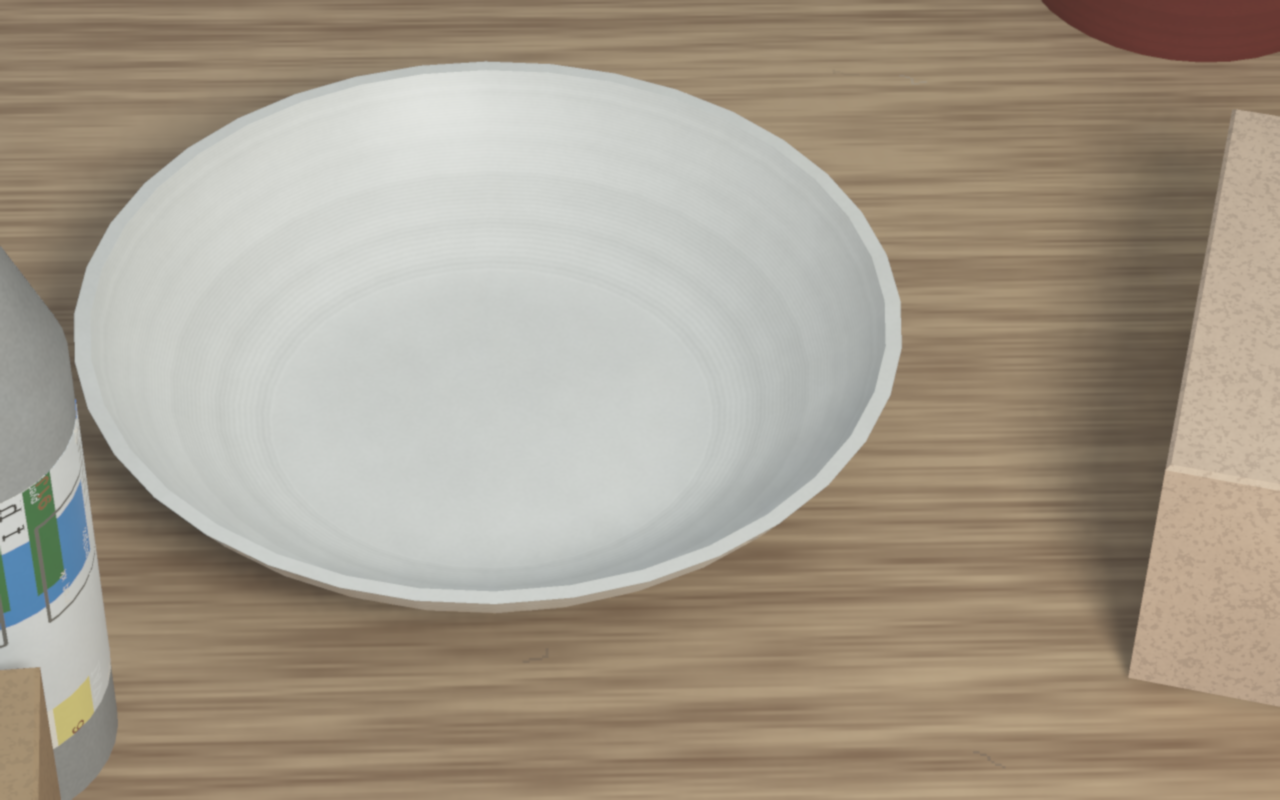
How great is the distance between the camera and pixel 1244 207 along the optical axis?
60.0 cm

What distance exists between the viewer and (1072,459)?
2.055 feet

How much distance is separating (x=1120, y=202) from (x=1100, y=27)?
0.059 metres

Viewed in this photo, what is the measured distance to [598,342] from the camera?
0.643 m

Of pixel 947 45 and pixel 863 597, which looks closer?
pixel 863 597

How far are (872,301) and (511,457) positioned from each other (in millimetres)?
76

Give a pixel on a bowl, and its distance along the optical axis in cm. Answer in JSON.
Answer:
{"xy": [487, 335], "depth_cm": 64.4}

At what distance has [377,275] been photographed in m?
0.655

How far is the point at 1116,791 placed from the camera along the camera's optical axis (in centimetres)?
56.3

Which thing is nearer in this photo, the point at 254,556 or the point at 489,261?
the point at 254,556

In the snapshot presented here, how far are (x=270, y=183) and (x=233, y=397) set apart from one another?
5.2cm

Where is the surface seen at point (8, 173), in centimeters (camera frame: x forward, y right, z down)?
(68.7, -13.6, -4.9)

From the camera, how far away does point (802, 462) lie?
597 mm

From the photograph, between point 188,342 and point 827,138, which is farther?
point 827,138

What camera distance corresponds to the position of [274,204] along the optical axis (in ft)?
2.138

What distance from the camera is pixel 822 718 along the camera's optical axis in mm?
575

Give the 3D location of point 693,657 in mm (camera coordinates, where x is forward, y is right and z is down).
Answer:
(585, 10, 47)

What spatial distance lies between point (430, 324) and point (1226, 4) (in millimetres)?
201
